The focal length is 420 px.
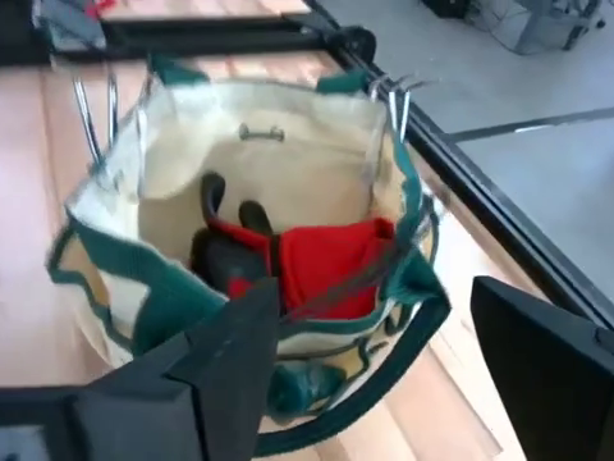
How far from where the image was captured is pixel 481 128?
6.882 feet

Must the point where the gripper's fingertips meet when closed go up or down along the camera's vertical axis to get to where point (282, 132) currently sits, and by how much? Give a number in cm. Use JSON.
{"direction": "up", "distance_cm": 8.0}

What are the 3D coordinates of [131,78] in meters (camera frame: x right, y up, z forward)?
(-0.196, 0.170, 0.483)

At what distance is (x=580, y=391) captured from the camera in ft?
0.204

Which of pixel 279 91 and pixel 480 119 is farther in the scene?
pixel 480 119

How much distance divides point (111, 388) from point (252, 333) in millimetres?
28

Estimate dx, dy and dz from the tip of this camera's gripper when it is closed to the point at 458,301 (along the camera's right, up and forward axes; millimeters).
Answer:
(103, -40, 223)

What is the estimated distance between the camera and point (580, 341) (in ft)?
0.215

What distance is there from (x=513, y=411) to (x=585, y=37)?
4177 millimetres

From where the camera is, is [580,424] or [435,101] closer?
[580,424]

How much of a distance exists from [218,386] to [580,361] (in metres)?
0.058

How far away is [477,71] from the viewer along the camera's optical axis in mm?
2548

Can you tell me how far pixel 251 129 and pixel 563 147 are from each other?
2.334 m

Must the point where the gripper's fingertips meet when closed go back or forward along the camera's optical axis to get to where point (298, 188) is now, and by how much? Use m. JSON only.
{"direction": "forward", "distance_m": 0.169}

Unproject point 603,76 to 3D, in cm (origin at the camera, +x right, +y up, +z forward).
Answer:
(211.6, 110.5, 275.7)

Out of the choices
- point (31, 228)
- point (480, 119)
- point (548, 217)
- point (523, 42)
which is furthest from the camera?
point (523, 42)

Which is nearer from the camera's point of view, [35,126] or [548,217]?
[35,126]

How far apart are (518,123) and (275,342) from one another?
2.461 m

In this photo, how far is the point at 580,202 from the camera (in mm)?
1797

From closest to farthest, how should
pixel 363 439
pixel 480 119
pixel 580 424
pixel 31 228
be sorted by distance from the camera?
pixel 580 424 < pixel 363 439 < pixel 31 228 < pixel 480 119

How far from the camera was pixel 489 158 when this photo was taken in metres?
1.936

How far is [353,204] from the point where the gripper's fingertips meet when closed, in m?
0.164

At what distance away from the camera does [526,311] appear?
7.9 centimetres

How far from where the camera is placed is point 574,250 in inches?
62.71

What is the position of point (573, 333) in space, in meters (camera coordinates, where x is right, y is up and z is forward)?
(0.047, -0.018, 0.069)

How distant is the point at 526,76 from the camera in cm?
260.4

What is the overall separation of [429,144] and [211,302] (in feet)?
1.206
